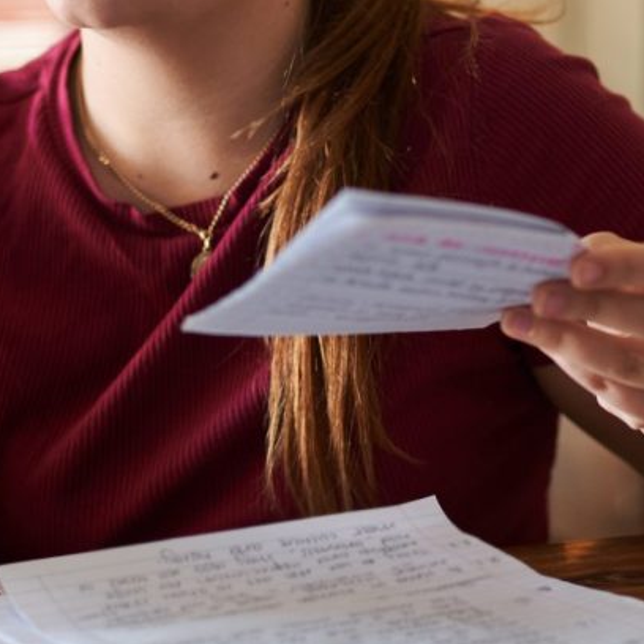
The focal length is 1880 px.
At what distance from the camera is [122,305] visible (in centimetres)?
128

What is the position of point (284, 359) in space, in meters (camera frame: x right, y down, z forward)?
(-0.02, 0.02, 1.22)

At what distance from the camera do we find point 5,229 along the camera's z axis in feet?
4.30

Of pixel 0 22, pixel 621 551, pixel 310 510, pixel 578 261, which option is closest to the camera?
pixel 578 261

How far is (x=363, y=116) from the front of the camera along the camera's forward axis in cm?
130

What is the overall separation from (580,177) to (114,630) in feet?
1.97

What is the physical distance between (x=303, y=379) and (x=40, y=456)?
0.19 meters

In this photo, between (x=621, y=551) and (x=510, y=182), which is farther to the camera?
(x=510, y=182)

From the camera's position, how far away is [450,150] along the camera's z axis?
4.32ft

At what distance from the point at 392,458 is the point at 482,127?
0.82ft

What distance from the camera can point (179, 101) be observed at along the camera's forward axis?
4.37 feet

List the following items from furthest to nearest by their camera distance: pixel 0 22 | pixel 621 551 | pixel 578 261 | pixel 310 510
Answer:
pixel 0 22 → pixel 310 510 → pixel 621 551 → pixel 578 261

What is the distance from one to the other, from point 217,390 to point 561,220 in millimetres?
267

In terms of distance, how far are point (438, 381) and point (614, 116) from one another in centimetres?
23

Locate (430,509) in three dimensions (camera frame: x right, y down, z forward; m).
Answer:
(0.06, 0.10, 0.99)

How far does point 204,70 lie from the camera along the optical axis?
1.32 m

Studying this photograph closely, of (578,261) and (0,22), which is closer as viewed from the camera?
(578,261)

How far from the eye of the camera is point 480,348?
129 centimetres

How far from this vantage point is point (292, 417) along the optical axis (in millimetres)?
1216

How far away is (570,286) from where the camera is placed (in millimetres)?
867

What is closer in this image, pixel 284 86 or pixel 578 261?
pixel 578 261

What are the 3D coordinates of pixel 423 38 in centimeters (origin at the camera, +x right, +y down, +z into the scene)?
(8, -21, 138)

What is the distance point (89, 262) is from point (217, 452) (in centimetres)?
16
